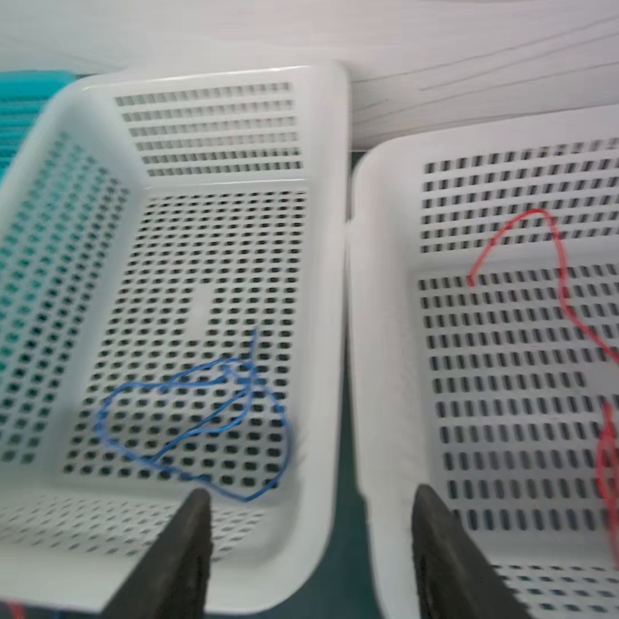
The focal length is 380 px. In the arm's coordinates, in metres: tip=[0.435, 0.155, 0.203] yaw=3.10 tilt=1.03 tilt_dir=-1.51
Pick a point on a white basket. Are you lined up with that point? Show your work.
White basket: at (157, 238)
Going straight down, the gripper lands at: (338, 522)
Error right in the image ≈ -0.180 m
Error up in the image ≈ 0.237 m
Image right, in the arm's axes = (cos(yaw), sin(yaw)) = (cos(3.10), sin(3.10)) = (-0.999, 0.042)
Image up, in the arm's axes = (-sin(yaw), cos(yaw)) = (-0.042, -0.999)
Move = error right * image right + error up * image up = -0.180 * (-0.999, 0.042) + 0.237 * (-0.042, -0.999) = (0.170, -0.244) m
Goal = tip + move = (0.435, 0.155) + (0.170, -0.244) = (0.605, -0.089) m
Distance to move = sqrt(0.170^2 + (-0.244)^2) = 0.297 m
Lined up (within 0.02 m)? 0.297 >= 0.02, so no
